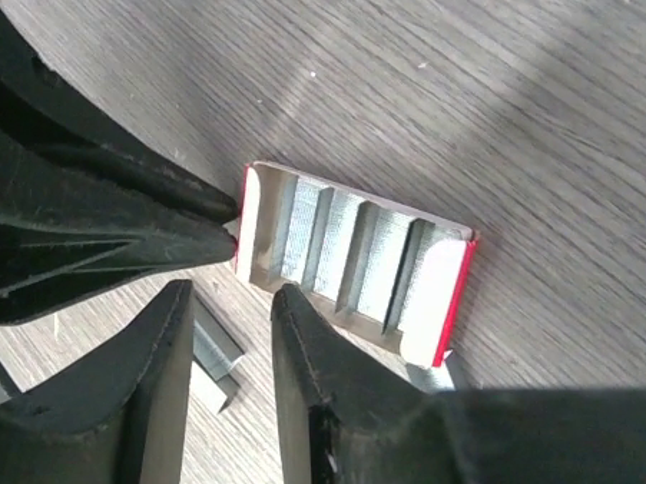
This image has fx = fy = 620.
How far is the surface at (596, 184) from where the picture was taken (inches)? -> approximately 5.8 inches
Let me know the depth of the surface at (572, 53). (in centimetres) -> approximately 14.2 centimetres
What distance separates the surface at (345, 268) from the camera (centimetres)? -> approximately 18.9 centimetres
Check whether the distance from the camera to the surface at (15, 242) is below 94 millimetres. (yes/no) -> no
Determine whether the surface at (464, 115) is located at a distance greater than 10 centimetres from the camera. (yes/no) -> yes
